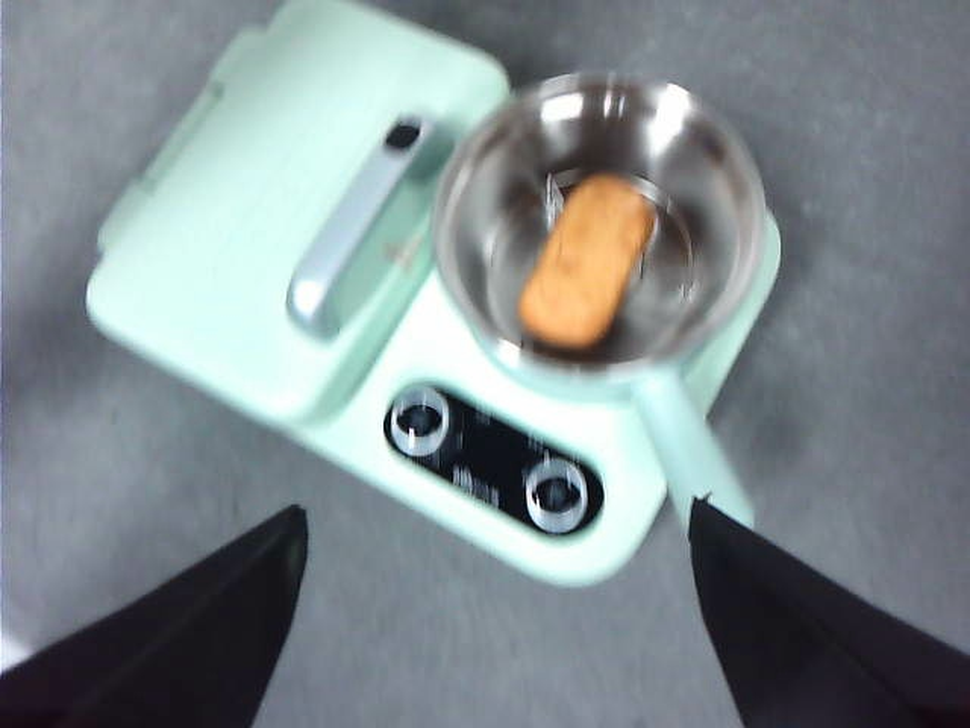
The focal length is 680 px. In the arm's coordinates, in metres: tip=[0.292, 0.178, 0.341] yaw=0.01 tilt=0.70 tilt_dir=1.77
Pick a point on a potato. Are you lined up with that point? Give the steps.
Potato: at (585, 260)
Going straight down, the gripper lands at: (566, 565)
Error right in the picture: about 0.015 m
Error up in the picture: about 0.135 m
Picture right, in the arm's axes = (cos(yaw), sin(yaw)) = (cos(0.01), sin(0.01)) = (1.000, 0.010)
Picture up, in the arm's axes = (-sin(yaw), cos(yaw)) = (-0.010, 1.000)
Move = error right * picture right + error up * picture up = 0.015 * (1.000, 0.010) + 0.135 * (-0.010, 1.000) = (0.014, 0.135) m
New position = tip + move = (0.292, 0.178) + (0.014, 0.135) = (0.306, 0.313) m
Distance to move = sqrt(0.014^2 + 0.135^2) = 0.136 m
Lined up (within 0.02 m)? 0.136 >= 0.02, so no
